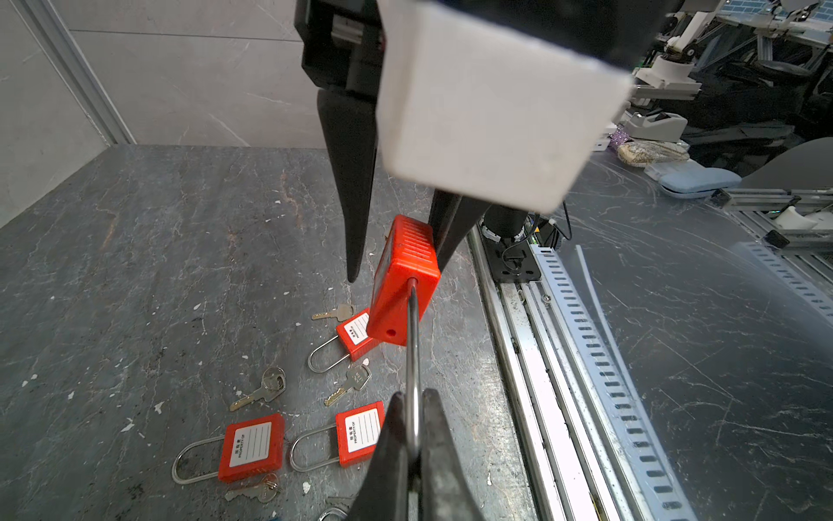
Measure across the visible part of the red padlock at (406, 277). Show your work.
Real size ~ 5.2 cm
Endpoints: (385, 341), (425, 223)
Apparent size = sqrt((425 - 385)**2 + (341 - 223)**2) = 125 px
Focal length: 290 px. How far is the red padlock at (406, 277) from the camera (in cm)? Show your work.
Distance from the camera = focal length * real size / apparent size = 290 * 5.2 / 125 = 12.1 cm
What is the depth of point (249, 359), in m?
0.324
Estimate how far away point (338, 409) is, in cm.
29.5
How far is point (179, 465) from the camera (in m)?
0.258
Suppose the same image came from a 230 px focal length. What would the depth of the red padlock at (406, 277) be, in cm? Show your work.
Distance from the camera = focal length * real size / apparent size = 230 * 5.2 / 125 = 9.6 cm
